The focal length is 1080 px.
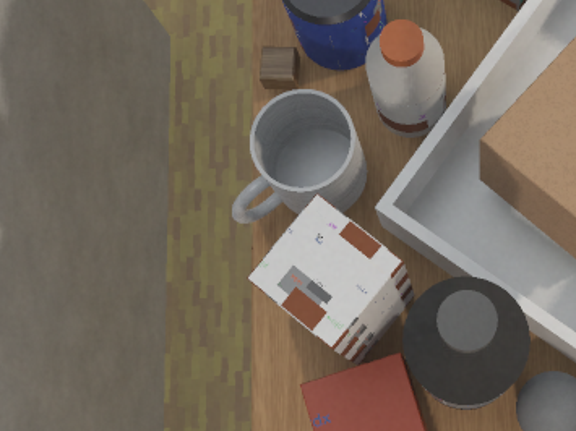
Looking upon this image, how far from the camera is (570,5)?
0.858 m

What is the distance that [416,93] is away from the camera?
29.83 inches

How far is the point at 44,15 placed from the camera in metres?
1.176

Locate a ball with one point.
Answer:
[554,409]

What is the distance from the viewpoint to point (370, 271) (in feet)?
2.185
